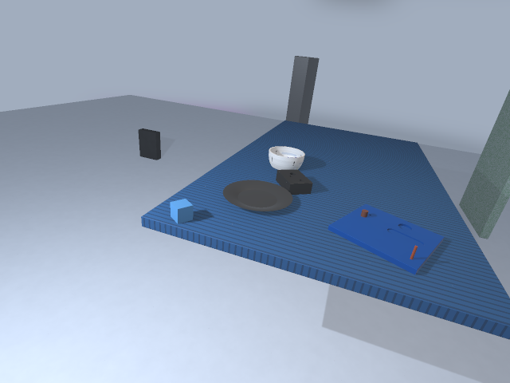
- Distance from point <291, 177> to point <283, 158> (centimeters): 13.6
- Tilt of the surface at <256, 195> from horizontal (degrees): 0
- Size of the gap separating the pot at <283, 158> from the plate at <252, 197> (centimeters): 15.0
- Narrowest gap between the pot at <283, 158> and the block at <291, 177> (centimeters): 5.9
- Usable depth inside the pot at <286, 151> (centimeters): 4.9
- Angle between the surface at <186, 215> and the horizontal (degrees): 90
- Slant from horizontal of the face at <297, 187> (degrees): 89
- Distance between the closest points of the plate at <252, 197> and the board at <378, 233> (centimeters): 11.7
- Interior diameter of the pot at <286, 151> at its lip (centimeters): 12.1
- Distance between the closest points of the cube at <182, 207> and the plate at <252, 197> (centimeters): 10.7
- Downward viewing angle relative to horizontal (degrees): 25
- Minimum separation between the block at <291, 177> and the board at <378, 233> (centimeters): 14.5
